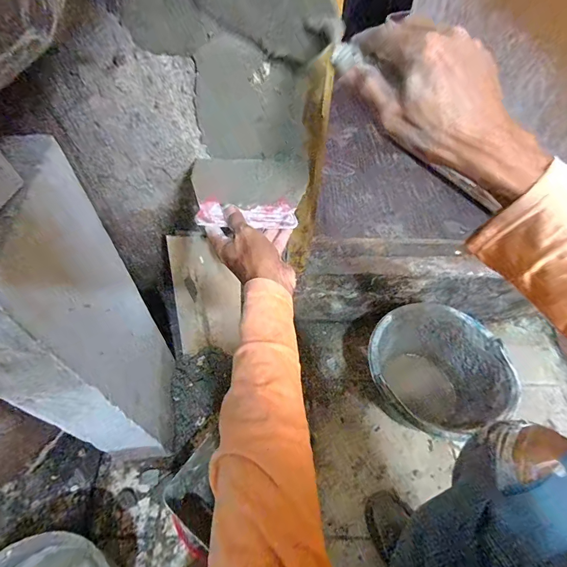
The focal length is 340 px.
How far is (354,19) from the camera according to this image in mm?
1502

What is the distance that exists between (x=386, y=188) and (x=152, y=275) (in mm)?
668

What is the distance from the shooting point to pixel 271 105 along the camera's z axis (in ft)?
1.517

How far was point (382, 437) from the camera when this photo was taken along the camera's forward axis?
29.59 inches

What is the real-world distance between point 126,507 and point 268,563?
0.578 metres

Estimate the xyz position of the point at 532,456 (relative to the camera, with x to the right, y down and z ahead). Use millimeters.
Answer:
(215, 150, 296)

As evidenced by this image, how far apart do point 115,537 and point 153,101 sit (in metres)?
0.759

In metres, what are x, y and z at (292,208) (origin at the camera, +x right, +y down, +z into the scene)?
(0.012, -0.105, 0.477)

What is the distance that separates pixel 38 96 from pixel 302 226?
0.434 m

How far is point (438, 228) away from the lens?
0.886 m

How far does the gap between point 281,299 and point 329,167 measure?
74.8 centimetres

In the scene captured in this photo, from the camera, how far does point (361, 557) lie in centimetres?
63.4

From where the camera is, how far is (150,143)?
0.515 m

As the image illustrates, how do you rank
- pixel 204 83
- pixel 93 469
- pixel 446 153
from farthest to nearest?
pixel 93 469, pixel 204 83, pixel 446 153

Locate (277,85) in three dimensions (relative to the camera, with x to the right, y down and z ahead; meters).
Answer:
(-0.008, -0.257, 0.442)

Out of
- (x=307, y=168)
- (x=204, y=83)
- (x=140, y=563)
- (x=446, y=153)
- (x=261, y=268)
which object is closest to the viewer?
(x=446, y=153)

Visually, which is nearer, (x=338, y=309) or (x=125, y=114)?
(x=125, y=114)

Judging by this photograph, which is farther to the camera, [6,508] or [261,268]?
[6,508]

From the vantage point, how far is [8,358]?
309 millimetres

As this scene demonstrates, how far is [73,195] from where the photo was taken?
1.239ft

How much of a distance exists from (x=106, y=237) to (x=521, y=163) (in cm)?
46.1

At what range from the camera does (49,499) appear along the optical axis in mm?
671

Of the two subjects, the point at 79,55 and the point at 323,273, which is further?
the point at 323,273
